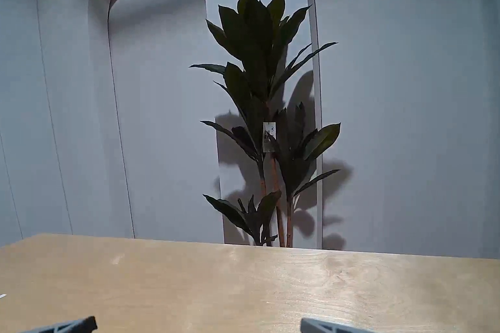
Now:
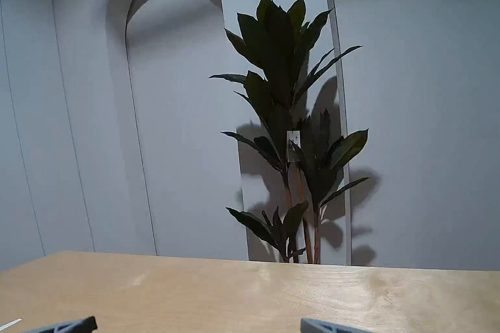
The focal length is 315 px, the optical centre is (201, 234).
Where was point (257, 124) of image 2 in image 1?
[235, 115]
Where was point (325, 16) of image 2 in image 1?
[303, 11]
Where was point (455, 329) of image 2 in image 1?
[396, 303]
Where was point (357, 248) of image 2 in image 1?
[328, 236]
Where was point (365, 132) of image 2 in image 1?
[337, 126]
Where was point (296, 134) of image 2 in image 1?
[272, 125]
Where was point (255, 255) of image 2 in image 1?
[230, 241]
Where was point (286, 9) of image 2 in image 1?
[266, 4]
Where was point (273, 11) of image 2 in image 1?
[253, 5]
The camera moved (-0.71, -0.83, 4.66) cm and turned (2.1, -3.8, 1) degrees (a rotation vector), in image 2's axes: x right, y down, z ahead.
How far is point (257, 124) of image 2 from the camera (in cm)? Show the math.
Same point in image 1: (235, 115)
Lens distortion: small
Corrected for the turn = (235, 115) rotated by (-2.1, 3.8, -1) degrees = (254, 126)
Parallax in x = 254 - 257 = -3 px, too small to triangulate
Estimated depth ≈ 153.2 cm
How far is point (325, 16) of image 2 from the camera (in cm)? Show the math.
Same point in image 1: (303, 11)
Lens distortion: too large to triangulate
Estimated depth ≈ 103.0 cm
